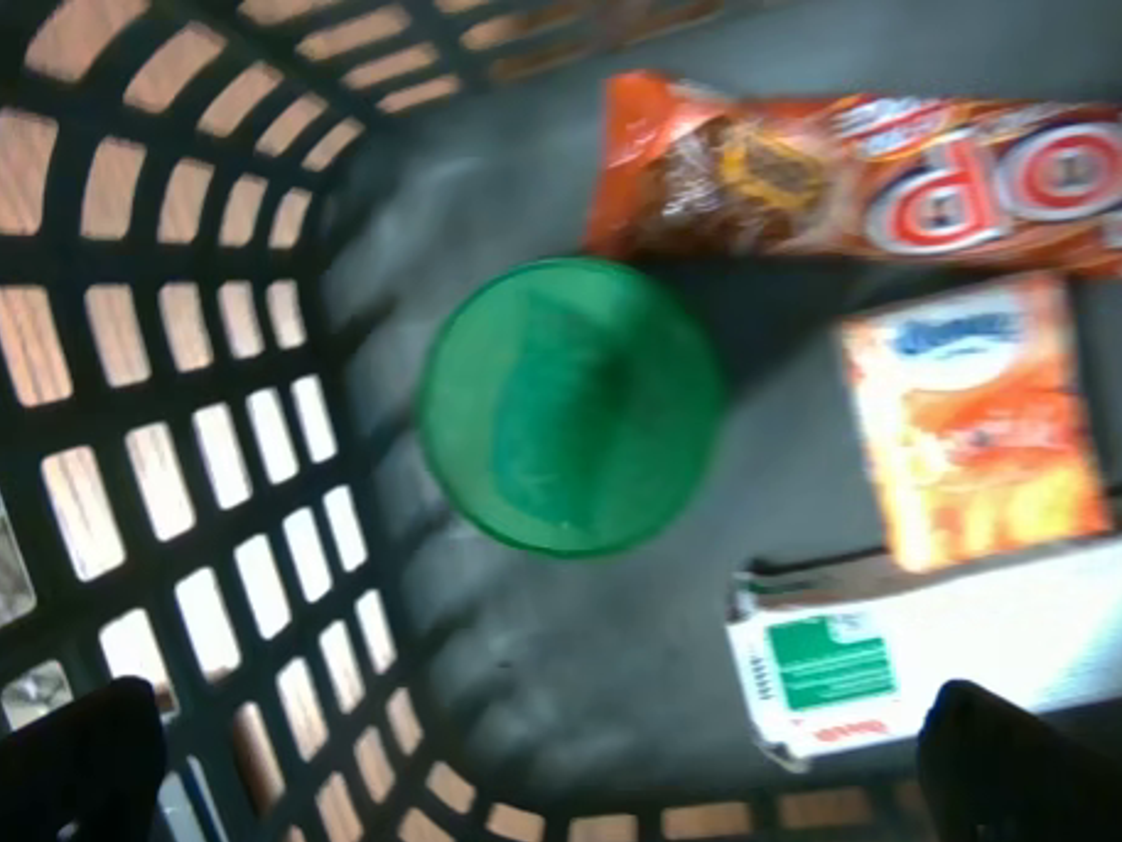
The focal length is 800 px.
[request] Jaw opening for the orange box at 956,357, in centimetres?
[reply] 5 centimetres
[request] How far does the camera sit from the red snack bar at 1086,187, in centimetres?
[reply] 20 centimetres
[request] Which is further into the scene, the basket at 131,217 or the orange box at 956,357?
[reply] the orange box
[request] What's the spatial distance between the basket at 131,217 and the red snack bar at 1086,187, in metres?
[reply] 0.23 metres
